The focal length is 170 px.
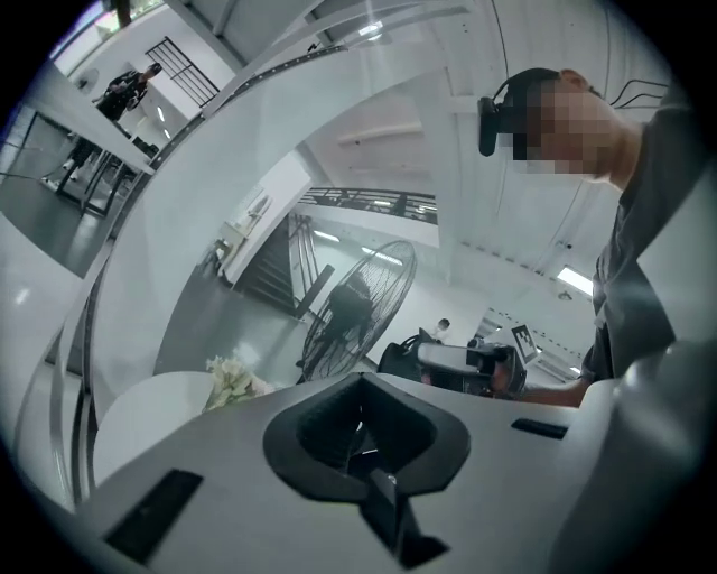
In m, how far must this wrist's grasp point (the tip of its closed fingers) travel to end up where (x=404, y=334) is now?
3.355

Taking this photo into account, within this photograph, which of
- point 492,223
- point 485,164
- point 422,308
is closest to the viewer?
point 485,164

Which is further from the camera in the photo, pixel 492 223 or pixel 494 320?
pixel 494 320

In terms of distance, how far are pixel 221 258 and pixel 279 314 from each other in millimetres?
1417

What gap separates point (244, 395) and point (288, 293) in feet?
10.008

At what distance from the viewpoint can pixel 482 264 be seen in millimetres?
2351

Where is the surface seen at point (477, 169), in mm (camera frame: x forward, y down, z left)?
(1283, -1181, -1205)

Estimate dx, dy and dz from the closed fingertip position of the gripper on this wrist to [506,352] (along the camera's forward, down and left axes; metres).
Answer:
(0.058, 0.031, -0.184)

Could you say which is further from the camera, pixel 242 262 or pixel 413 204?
pixel 413 204

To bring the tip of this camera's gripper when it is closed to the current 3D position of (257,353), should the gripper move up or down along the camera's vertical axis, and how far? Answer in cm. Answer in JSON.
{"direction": "down", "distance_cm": 98.3}

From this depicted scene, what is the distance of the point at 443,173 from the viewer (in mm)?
1408

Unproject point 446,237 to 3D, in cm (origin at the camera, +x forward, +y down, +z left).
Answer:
(219.8, -71.7, -126.4)

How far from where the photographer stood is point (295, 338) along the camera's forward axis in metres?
2.873

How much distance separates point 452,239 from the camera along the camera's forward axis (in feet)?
7.123

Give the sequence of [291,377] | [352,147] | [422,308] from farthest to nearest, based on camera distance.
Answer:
[352,147]
[422,308]
[291,377]

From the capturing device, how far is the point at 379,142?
3701mm

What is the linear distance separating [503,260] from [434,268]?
1.328 metres

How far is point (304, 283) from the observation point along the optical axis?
3564 mm

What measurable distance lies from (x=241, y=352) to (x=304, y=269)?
2163mm

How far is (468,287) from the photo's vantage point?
308.4cm

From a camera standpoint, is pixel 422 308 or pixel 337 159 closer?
pixel 422 308

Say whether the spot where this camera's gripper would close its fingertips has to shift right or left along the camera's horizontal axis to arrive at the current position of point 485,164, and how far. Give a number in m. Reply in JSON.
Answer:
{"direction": "right", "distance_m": 1.221}

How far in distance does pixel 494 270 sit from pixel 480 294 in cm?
83.5

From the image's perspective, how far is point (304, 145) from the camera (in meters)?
4.538

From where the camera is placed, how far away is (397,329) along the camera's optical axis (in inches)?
130.42

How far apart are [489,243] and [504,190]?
885mm

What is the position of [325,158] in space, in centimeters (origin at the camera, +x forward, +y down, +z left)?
(505.3, -452.6, 112.7)
